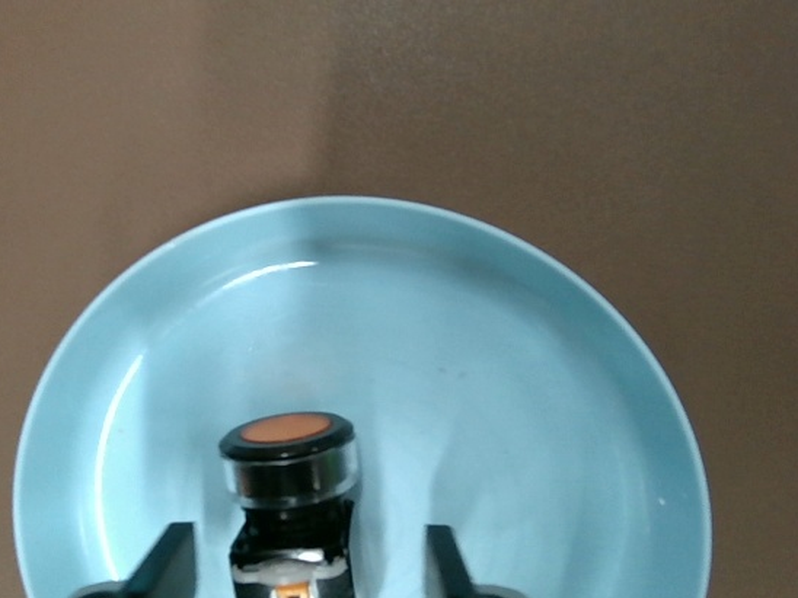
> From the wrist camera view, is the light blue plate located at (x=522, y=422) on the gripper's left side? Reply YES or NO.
NO
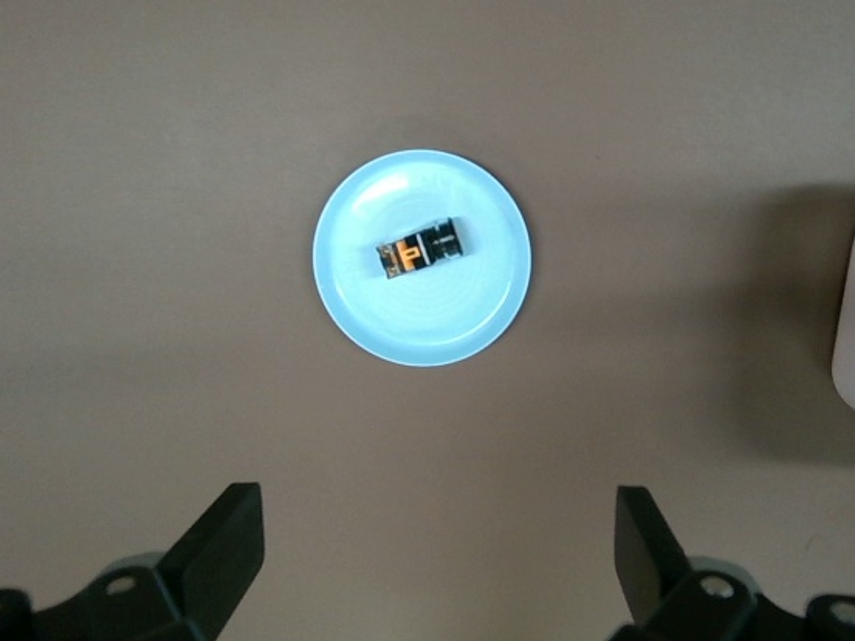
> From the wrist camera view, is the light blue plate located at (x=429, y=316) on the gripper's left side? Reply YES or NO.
YES
